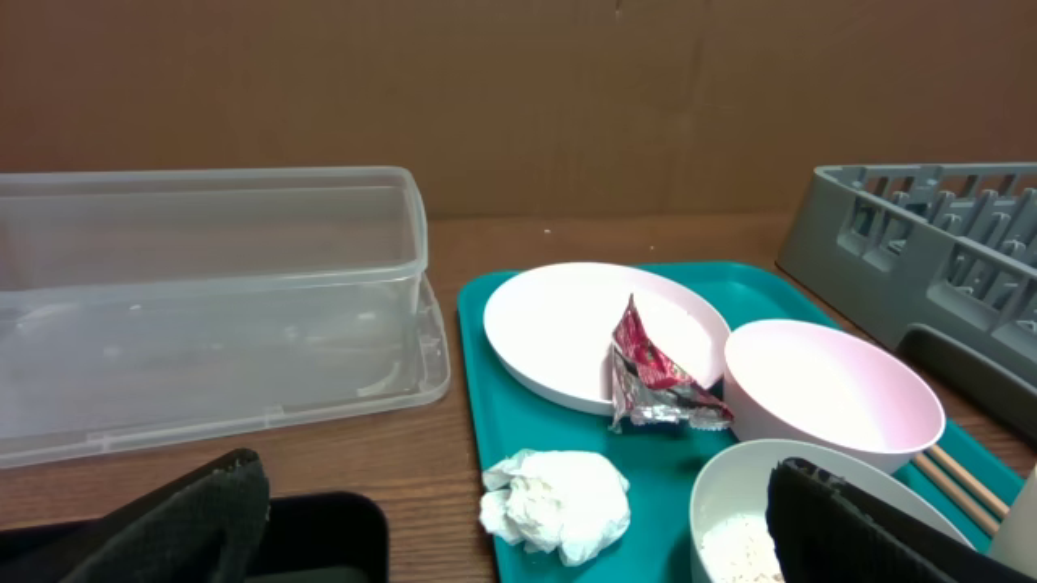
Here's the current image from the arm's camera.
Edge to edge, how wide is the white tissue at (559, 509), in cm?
5 centimetres
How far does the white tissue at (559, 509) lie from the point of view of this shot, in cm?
25 centimetres
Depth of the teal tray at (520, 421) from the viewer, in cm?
34 centimetres
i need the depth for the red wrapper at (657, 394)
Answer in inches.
12 inches
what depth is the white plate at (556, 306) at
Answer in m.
0.45 metres
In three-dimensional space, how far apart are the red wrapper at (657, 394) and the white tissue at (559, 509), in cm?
9 centimetres
